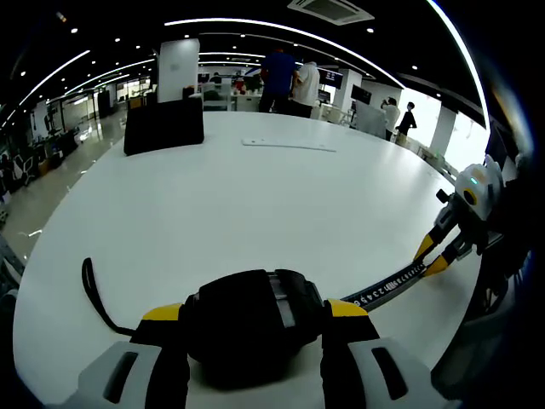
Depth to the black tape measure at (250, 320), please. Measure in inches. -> approximately 3 inches
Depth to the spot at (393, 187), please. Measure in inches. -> approximately 14 inches
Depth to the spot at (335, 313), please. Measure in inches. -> approximately 3 inches
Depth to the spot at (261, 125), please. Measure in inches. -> approximately 24 inches
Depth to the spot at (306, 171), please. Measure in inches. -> approximately 14 inches
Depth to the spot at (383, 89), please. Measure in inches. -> approximately 168 inches
